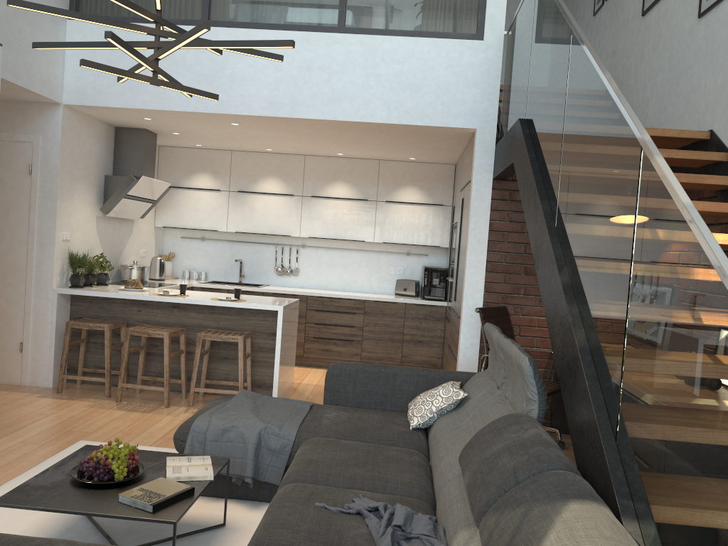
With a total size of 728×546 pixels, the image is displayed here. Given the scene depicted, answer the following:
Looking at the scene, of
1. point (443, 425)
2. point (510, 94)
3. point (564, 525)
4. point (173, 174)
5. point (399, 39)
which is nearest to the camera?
point (564, 525)

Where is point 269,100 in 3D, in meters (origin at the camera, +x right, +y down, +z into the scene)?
(-0.78, -1.41, 5.17)

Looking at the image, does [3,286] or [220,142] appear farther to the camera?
[220,142]

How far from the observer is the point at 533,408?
2.55 m

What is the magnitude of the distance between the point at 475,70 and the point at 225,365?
3245 mm

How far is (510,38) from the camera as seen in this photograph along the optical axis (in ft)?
16.2

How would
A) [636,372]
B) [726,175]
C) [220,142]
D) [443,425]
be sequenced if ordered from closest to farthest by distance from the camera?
[636,372] → [443,425] → [726,175] → [220,142]

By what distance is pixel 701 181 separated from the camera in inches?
137

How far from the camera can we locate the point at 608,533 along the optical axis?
4.72ft

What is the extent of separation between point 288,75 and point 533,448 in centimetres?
396

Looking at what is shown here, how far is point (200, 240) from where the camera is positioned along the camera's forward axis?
7.69 metres

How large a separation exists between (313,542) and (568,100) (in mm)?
2195

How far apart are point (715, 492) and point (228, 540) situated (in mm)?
2156

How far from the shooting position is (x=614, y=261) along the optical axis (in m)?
2.12

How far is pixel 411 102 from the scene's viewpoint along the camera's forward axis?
201 inches

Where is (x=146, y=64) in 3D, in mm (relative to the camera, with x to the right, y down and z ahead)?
(-859, -825, 2494)

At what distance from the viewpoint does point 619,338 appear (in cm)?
201

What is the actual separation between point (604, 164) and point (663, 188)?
576 mm

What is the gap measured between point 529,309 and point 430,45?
7.46ft

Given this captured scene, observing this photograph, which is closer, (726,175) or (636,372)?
(636,372)

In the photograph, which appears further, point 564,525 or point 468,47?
point 468,47

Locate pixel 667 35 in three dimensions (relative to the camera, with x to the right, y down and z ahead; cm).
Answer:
(230, -180, 477)

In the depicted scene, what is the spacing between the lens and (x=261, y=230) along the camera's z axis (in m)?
7.32
